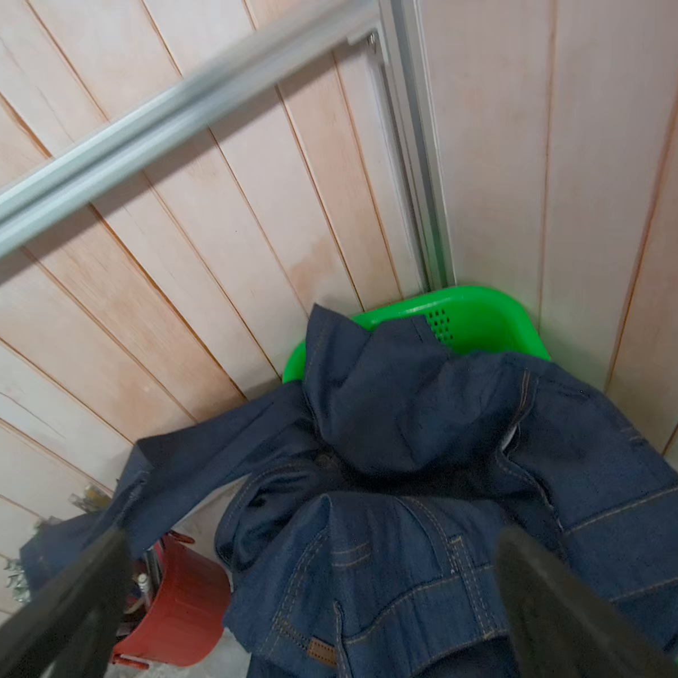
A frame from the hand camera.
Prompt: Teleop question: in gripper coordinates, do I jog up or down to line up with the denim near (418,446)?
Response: down

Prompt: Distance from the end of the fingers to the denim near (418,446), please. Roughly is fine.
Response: 30 cm

